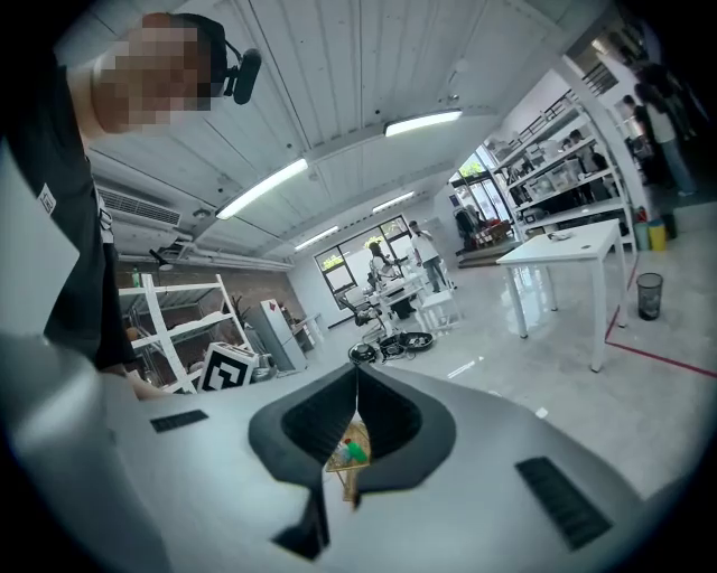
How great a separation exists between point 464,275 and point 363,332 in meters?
2.807

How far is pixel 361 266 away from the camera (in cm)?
435.5

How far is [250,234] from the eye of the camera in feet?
9.538

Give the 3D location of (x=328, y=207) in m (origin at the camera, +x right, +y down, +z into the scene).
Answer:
(-0.704, -1.655, 3.498)

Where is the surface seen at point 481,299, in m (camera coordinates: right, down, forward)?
(1.837, 0.251, 2.271)

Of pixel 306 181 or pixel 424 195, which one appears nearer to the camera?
pixel 306 181

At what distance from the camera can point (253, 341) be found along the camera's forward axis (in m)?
2.195

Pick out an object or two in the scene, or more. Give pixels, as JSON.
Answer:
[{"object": "woven basket", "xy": [350, 476]}]

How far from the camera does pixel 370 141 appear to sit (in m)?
1.757

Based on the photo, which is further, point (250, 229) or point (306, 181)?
point (250, 229)

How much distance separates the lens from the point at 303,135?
1.493 metres

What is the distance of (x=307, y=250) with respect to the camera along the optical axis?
428.3 centimetres

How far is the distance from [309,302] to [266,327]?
73.34 inches

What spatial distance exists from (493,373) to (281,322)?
3126 mm

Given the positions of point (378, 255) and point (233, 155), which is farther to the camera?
point (378, 255)

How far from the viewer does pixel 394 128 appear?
1499 millimetres

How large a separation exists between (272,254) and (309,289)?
51.49 inches

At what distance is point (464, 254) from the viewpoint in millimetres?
4443
